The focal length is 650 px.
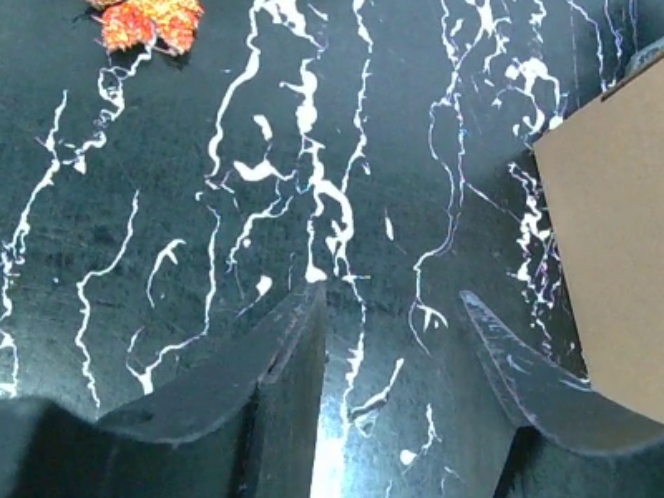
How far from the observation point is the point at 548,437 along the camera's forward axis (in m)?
0.064

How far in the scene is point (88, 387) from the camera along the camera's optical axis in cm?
24.2

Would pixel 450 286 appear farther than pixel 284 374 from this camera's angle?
Yes

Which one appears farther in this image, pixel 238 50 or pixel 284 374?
pixel 238 50

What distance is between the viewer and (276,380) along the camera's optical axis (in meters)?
0.088

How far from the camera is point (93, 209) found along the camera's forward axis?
0.256m

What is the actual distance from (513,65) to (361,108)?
8.7 centimetres

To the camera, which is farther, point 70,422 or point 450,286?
point 450,286

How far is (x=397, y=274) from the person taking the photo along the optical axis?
0.278 meters

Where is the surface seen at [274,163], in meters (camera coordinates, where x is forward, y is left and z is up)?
(0.276, 0.024, 0.036)

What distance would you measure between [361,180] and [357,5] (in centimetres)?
8.6

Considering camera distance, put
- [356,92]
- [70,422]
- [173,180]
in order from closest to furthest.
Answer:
[70,422] → [173,180] → [356,92]

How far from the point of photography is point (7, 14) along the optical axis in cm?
26.3

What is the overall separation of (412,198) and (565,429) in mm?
220

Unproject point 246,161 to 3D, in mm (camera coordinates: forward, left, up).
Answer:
(273, 35, 36)

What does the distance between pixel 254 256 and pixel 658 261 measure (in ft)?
0.521

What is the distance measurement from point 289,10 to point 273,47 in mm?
21

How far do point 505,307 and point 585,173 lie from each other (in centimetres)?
6.9

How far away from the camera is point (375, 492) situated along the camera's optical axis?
257mm

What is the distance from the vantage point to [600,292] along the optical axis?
0.274m

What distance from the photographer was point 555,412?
77 mm

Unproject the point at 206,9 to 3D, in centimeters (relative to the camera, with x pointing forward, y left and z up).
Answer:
(28.3, 5.4, 10.4)

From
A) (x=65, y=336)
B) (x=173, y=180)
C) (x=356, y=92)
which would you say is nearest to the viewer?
(x=65, y=336)
